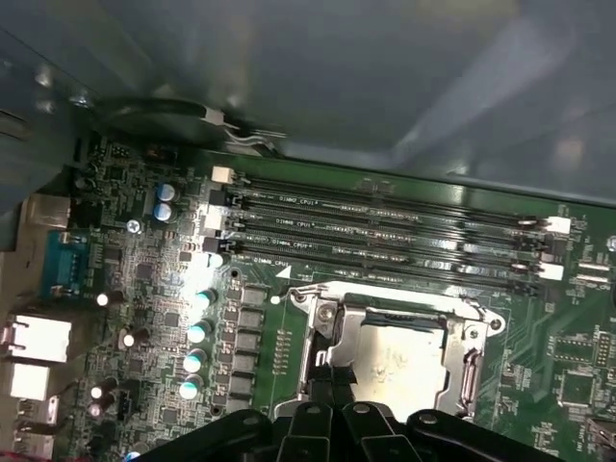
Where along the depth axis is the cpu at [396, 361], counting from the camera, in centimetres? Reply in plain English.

The cpu at [396, 361] has a depth from the camera of 17.4 cm.

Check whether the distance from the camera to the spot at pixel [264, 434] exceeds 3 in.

yes

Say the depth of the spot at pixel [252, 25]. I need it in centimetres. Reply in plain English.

From the viewpoint of this photo, the spot at pixel [252, 25] is 7.6 cm away.

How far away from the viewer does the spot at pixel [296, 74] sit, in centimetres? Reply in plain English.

In camera coordinates, the spot at pixel [296, 74] has a depth of 9.6 cm.

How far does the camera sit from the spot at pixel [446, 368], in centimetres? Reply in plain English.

The camera is separated from the spot at pixel [446, 368] by 17.6 cm.

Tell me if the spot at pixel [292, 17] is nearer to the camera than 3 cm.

no

